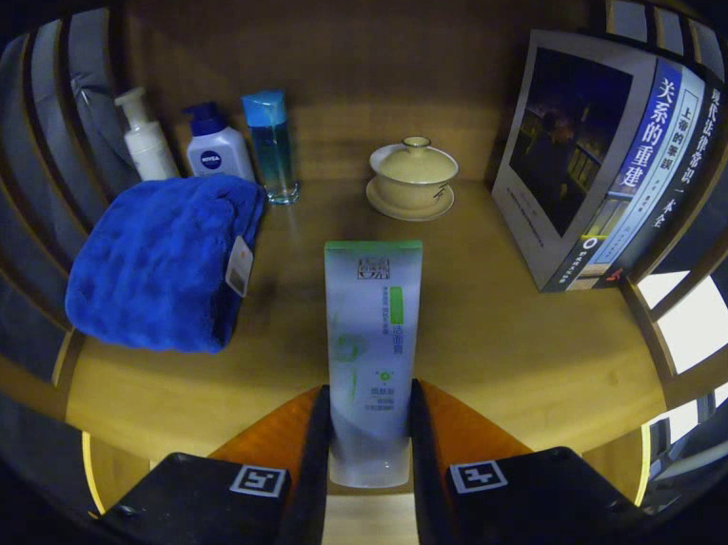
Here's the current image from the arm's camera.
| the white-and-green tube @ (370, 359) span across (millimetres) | 34 |
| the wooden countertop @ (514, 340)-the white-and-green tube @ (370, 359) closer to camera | white-and-green tube |
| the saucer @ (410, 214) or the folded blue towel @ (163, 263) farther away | saucer |
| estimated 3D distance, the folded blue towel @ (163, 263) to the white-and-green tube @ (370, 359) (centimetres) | 19 |
